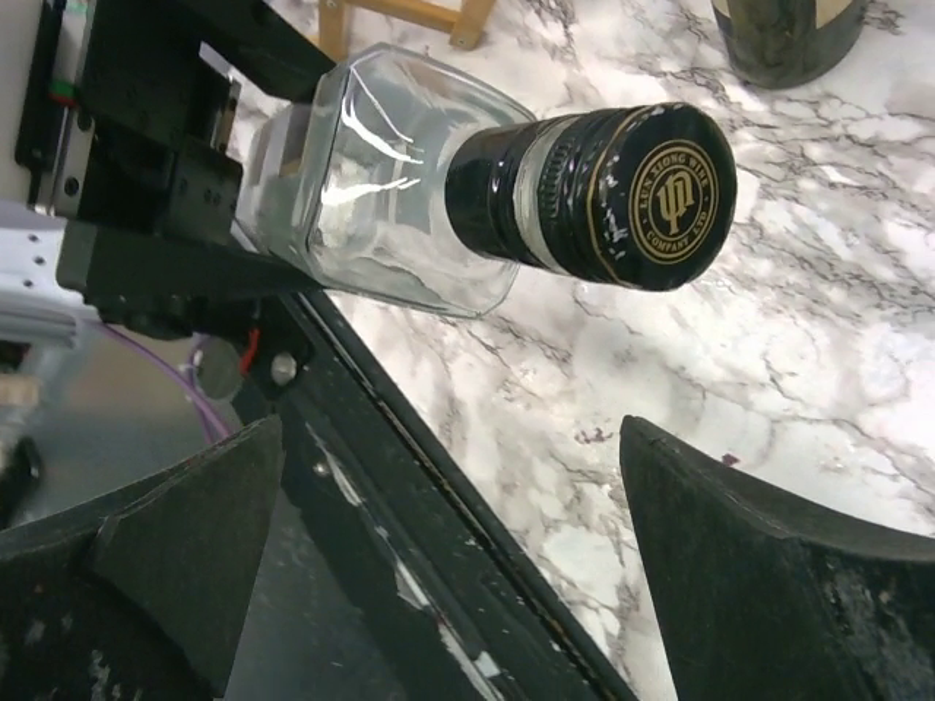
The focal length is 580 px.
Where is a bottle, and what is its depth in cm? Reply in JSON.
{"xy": [411, 189], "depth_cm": 15.0}
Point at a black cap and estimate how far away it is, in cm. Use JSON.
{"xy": [637, 183], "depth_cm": 8.1}
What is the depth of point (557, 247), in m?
0.09
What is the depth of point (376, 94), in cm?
14.9
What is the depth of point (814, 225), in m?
0.32
